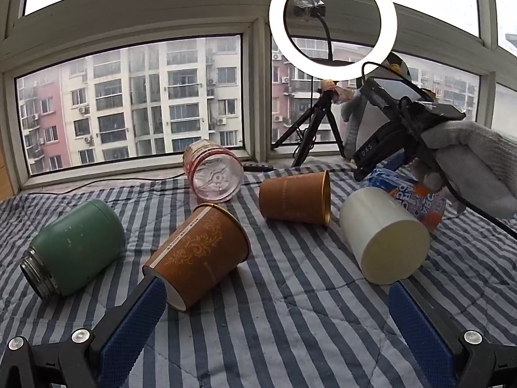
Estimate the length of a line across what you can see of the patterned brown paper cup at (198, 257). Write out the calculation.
True size ≈ 5.9 cm
Opposite edges: (175, 230), (219, 281)
Size in pixels = √((219 - 175)² + (281 - 230)²) = 67 px
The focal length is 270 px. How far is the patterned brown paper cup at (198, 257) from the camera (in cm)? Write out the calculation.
Distance = focal length × true size / size in pixels = 270 × 5.9 / 67 = 23.8 cm
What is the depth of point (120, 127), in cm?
57.8
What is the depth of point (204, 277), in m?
0.211
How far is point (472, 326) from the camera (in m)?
0.178
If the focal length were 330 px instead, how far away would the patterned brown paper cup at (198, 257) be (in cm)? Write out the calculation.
Distance = focal length × true size / size in pixels = 330 × 5.9 / 67 = 29.1 cm
